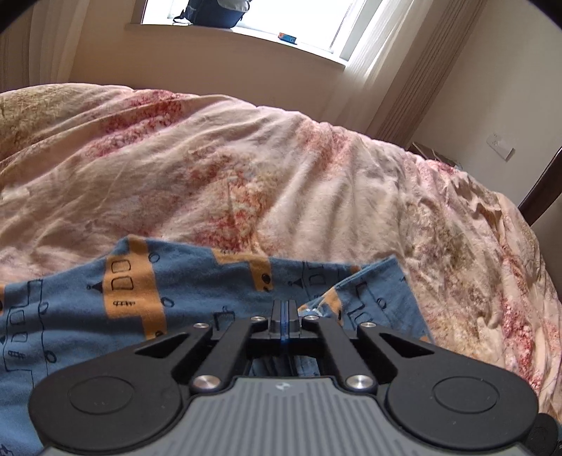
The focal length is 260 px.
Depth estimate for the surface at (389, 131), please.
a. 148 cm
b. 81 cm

a

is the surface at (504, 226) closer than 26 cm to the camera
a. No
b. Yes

a

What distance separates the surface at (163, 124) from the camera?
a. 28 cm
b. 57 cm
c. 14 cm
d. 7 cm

a

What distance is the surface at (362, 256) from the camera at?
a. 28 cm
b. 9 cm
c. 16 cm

a

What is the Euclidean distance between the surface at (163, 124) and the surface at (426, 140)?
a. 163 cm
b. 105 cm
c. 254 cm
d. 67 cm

a

